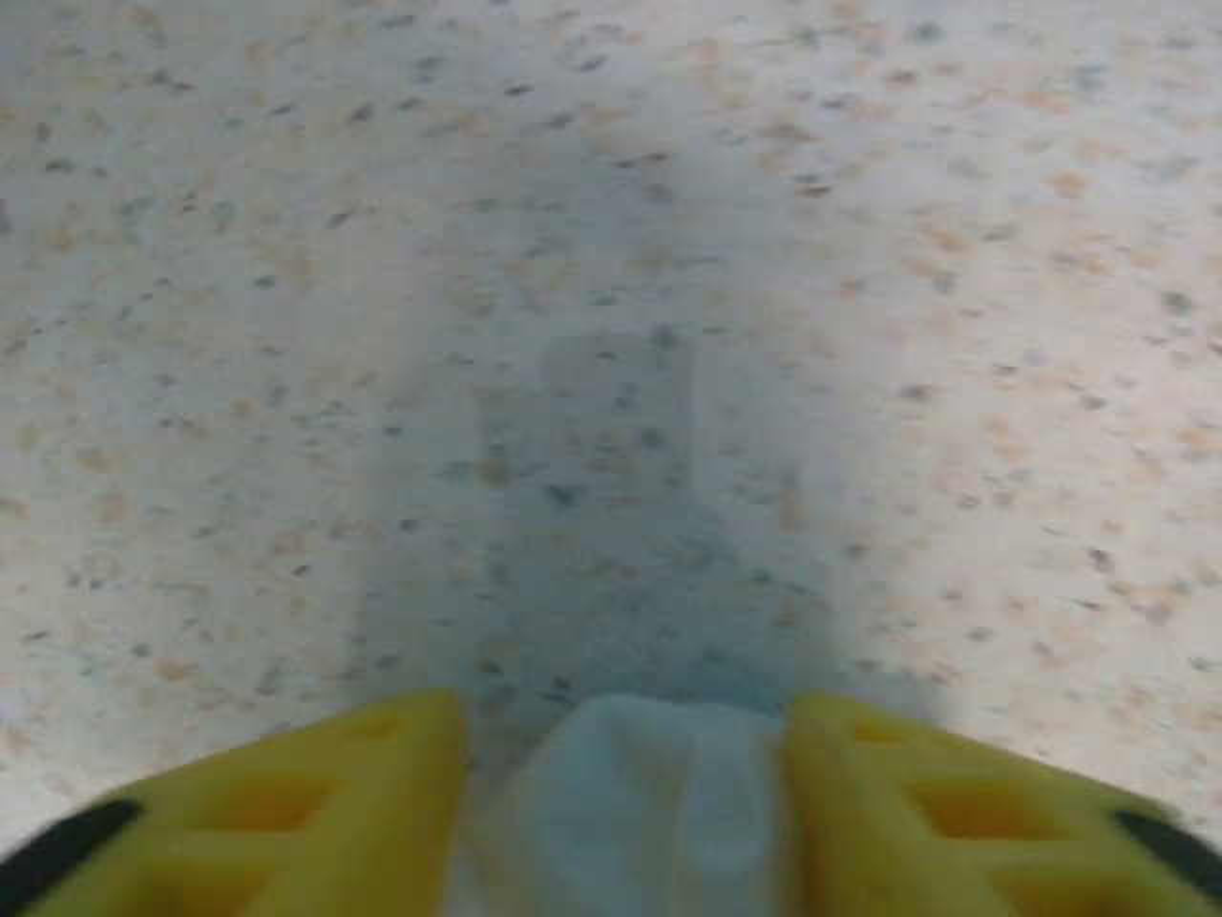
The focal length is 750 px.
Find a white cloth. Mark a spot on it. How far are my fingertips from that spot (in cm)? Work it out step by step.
Where the fingertips would meet: at (620, 730), depth ≈ 9.3 cm
White cloth: at (646, 812), depth ≈ 8.5 cm
Ahead = object depth − fingertip depth = 8.5 − 9.3 = -0.8 cm
Right of the fingertips ≈ 0.3 cm
Down from the fingertips ≈ 0.7 cm
Straight-line distance = √(ahead² + right² + down²) = √((-0.8)² + 0.3² + 0.7²) = 1.1 cm
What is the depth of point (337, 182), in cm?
9.9
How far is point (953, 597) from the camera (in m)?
0.104
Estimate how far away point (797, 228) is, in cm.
10.2
